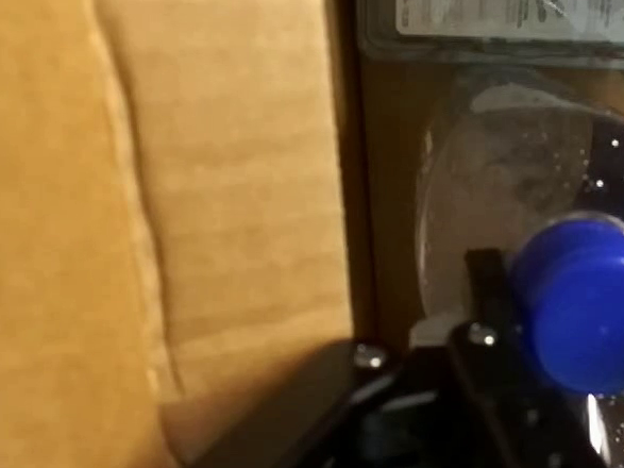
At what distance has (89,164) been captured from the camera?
0.324 ft

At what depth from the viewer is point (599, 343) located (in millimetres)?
138

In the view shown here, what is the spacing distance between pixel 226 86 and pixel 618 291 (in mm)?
77

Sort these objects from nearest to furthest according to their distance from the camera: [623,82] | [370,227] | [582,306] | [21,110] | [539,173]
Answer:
[21,110] → [582,306] → [539,173] → [623,82] → [370,227]

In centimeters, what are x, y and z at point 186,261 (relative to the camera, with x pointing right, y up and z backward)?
(-1.7, -0.4, -11.3)

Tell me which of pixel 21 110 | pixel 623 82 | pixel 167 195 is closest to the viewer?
pixel 21 110

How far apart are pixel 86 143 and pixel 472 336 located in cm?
6.5

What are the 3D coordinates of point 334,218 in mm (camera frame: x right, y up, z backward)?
(4, 2, -117)

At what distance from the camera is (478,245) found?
18.5 centimetres

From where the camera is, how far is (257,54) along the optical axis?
0.356ft

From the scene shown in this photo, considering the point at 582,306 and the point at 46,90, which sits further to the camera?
the point at 582,306

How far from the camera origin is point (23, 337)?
0.08m

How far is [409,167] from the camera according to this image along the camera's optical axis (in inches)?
12.18

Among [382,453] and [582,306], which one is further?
[582,306]

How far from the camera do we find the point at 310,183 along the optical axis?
0.376 ft

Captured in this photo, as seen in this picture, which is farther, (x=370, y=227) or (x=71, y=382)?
(x=370, y=227)

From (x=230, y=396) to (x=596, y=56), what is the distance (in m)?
0.20

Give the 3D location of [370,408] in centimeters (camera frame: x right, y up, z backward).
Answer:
(0.8, -2.4, -10.8)

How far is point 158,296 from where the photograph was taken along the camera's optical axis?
112 millimetres

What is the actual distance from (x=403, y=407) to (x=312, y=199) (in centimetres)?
3.3

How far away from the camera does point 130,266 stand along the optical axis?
0.354 ft
